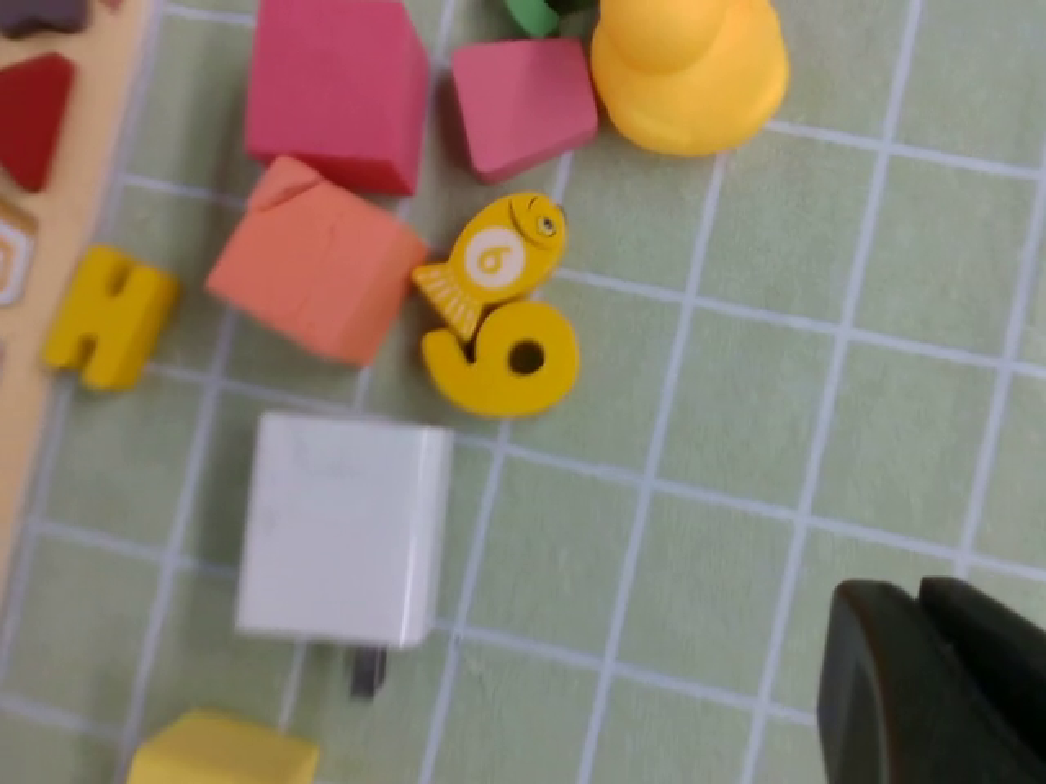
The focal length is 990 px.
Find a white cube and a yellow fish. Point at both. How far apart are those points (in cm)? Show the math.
White cube: at (344, 525), depth ~ 24.0 cm
Yellow fish: at (489, 258), depth ~ 25.4 cm
Offset in the image plane ~ 7.5 cm
Depth offset = 25.4 - 24.0 = 1.4 cm
Straight-line distance = sqrt(offset in the image plane**2 + depth offset**2) = sqrt(7.5**2 + 1.4**2) = 7.6 cm
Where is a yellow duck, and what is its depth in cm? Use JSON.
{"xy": [687, 67], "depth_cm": 23.5}
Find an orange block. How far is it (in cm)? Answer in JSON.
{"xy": [317, 262], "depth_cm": 23.3}
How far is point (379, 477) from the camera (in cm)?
24.1
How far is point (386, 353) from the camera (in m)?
0.269
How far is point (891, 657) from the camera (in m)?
0.093
